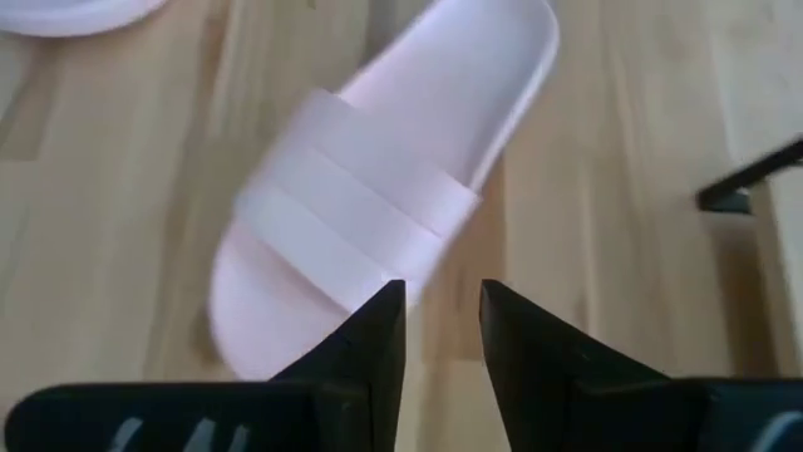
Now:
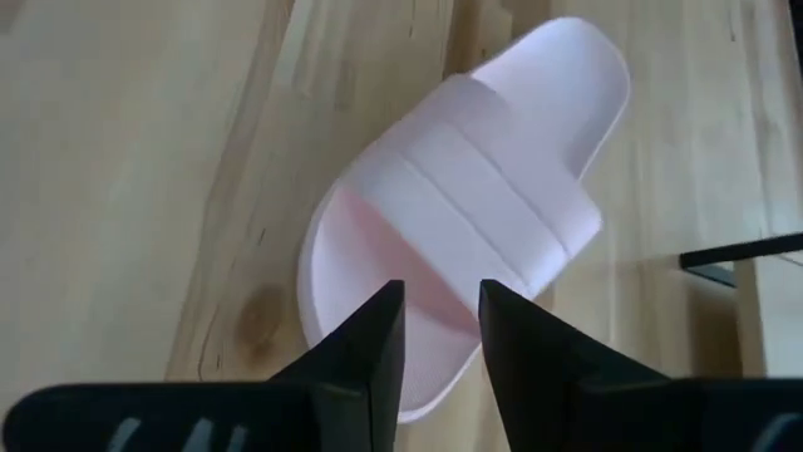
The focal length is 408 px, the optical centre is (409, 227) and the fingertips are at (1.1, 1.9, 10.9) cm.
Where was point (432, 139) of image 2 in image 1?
[291, 161]
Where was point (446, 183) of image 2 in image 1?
[305, 199]
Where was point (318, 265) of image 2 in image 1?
[224, 280]
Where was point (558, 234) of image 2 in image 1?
[423, 221]
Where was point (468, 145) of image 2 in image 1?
[323, 157]
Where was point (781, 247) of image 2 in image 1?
[792, 157]
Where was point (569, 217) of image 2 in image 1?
[433, 204]
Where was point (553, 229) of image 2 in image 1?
[416, 218]
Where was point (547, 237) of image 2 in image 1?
[412, 227]
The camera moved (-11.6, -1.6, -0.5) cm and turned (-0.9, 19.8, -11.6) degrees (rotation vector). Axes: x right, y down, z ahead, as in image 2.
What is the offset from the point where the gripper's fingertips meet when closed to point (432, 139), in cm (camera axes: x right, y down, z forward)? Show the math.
In image 1: (291, 161)
Lens distortion: small
Corrected for the turn = (291, 161) rotated by (0.9, -19.8, 11.6) degrees = (135, 99)
Parallax in x = 135 − 432 = -297 px
Pixels from centre = 135 − 409 = -274 px
Depth = (focal length × move right − pixels from centre × move ahead) ÷ parallax = (408 × (-11.6) − (-274) × (-0.5)) ÷ (-297) = (-4732.8 − 137) ÷ (-297) = -4869.8 ÷ (-297) = 16.4 cm
Right of the camera = (x − centre x) × depth ÷ focal length = (432 − 409) × 16.4 ÷ 408 = 0.9 cm
Down from the camera = (y − centre y) × depth ÷ focal length = (139 − 227) × 16.4 ÷ 408 = -3.5 cm
From the fingertips = (right, down, depth) − fingertips = (0.9, -3.5, 16.4) − (1.1, 1.9, 10.9) = (-0.2, -5.4, 5.5) cm
Between the fingers? no
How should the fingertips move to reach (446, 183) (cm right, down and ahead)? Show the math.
In image 1: (305, 199)
Lens distortion: small
Corrected for the turn = (305, 199) rotated by (0.9, -19.8, 11.6) degrees = (144, 148)
Parallax in x = 144 − 446 = -302 px
Pixels from centre = 144 − 409 = -265 px
Depth = (focal length × move right − pixels from centre × move ahead) ÷ parallax = (408 × (-11.6) − (-265) × (-0.5)) ÷ (-302) = (-4732.8 − 132.5) ÷ (-302) = -4865.3 ÷ (-302) = 16.1 cm
Right of the camera = (x − centre x) × depth ÷ focal length = (446 − 409) × 16.1 ÷ 408 = 1.5 cm
Down from the camera = (y − centre y) × depth ÷ focal length = (183 − 227) × 16.1 ÷ 408 = -1.7 cm
From the fingertips = (right, down, depth) − fingertips = (1.5, -1.7, 16.1) − (1.1, 1.9, 10.9) = (0.4, -3.6, 5.2) cm
Between the fingers? no
